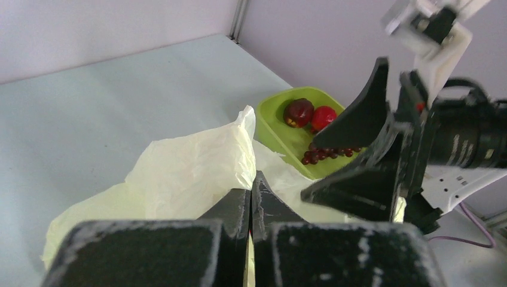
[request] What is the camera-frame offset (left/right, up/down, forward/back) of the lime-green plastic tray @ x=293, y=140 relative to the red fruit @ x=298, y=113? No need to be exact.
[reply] Left 1cm, down 7cm and forward 0cm
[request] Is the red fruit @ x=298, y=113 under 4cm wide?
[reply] No
